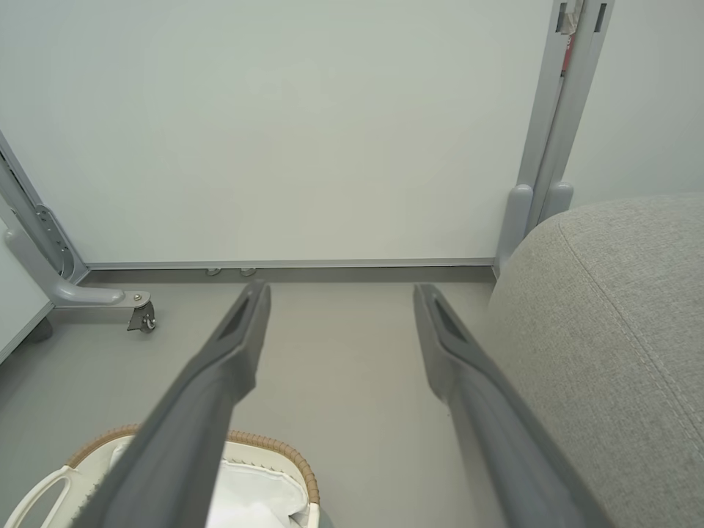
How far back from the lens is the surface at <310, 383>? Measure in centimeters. 62.0 cm
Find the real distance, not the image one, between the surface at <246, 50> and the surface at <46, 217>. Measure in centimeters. 58.4 cm
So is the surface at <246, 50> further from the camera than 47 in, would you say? nope
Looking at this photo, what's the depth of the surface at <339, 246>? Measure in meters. 0.745 m
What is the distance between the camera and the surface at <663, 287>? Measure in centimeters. 27.7 cm
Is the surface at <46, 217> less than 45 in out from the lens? yep
